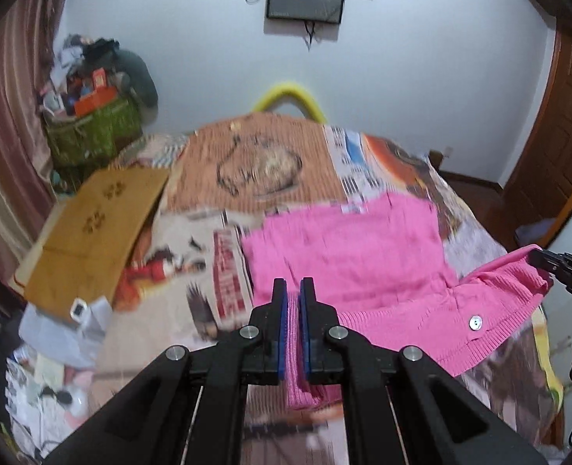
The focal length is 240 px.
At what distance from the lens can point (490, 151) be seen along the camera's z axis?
4.707 ft

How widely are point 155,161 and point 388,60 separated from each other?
4.455 feet

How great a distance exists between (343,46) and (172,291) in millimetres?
1428

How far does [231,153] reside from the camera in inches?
24.25

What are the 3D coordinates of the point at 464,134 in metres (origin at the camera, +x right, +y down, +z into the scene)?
(1.381, -0.753, 1.363)

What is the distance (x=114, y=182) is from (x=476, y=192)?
96.05 inches

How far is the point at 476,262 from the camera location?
1.146 ft

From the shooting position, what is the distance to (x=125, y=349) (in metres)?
0.247

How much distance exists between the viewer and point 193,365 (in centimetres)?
6.5

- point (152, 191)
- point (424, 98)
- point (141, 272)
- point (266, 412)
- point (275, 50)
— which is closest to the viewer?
point (266, 412)

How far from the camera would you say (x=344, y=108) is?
1326 millimetres

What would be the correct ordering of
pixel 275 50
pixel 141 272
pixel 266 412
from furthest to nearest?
pixel 275 50 → pixel 141 272 → pixel 266 412

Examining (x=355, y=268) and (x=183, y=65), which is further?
(x=183, y=65)

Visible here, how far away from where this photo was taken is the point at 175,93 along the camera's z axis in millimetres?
1207

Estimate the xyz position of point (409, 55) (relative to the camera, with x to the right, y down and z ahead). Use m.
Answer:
(0.739, -1.073, 1.012)

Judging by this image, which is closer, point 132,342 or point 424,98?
point 132,342

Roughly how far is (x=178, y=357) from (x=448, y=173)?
2.157m

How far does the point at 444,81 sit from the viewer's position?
1.094 m

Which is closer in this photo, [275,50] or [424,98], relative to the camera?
[275,50]

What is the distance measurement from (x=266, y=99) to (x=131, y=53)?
912 mm

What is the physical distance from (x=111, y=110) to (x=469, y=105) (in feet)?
7.720

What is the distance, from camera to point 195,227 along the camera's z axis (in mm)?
466

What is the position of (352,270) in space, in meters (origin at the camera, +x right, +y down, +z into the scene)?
(0.094, 0.055, 0.330)
